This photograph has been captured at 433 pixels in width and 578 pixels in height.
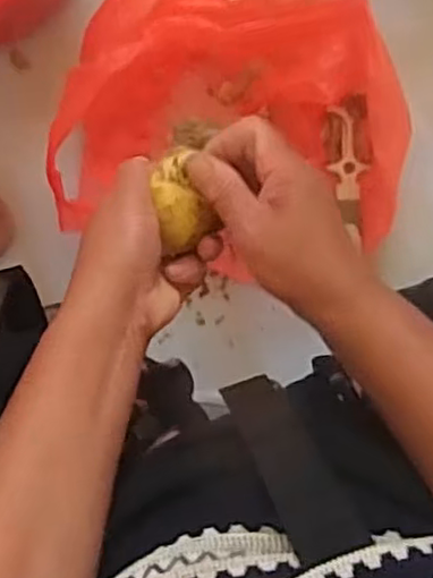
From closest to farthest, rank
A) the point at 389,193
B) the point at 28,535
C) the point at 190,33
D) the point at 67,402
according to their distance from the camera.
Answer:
the point at 28,535
the point at 67,402
the point at 190,33
the point at 389,193

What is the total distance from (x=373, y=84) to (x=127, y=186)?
0.325 metres

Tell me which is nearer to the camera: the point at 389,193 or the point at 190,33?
the point at 190,33

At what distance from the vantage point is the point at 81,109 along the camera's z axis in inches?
24.65

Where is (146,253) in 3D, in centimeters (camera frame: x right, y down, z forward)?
(-4.1, -2.1, 42.7)

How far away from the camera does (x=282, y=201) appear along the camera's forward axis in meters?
0.410

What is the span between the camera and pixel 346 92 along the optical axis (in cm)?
68.0

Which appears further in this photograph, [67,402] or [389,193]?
[389,193]

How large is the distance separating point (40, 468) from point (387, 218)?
45.0 cm

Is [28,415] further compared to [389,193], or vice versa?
[389,193]

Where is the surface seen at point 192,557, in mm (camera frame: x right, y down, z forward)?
(-12, 119, 339)

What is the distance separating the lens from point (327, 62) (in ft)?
2.154

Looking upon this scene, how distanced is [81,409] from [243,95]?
1.357ft

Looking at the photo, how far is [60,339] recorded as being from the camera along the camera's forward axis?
39.6 cm

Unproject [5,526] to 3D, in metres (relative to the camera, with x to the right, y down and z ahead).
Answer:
(-0.099, 0.110, 0.345)

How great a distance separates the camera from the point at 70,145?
68.4 cm

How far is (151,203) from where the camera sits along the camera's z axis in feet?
1.434

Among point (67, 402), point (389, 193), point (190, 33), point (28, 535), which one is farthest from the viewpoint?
point (389, 193)

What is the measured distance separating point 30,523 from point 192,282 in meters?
0.171

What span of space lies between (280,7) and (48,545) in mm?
479

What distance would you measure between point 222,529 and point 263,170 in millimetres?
190

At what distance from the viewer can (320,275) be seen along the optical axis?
402 millimetres

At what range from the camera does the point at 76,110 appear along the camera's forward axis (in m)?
0.624
